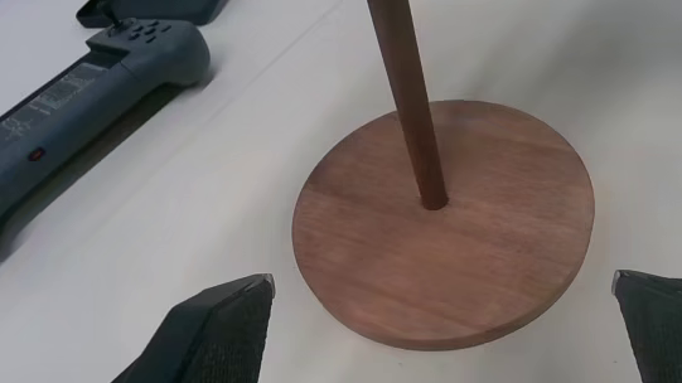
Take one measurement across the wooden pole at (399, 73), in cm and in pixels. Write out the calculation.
Physical span ≈ 1.2 cm
Opposite edges: (387, 76), (421, 68)
Span in pixels = √((421 - 387)² + (76 - 68)²) = 35 px
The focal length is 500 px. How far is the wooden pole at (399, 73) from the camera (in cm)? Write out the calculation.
Depth = focal length × physical span / span in pixels = 500 × 1.2 / 35 = 17.1 cm
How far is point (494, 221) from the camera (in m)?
0.216
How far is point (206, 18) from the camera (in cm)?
40.0
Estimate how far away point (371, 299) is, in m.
0.207
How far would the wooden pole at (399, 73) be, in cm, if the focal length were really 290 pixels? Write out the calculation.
Depth = focal length × physical span / span in pixels = 290 × 1.2 / 35 = 9.9 cm
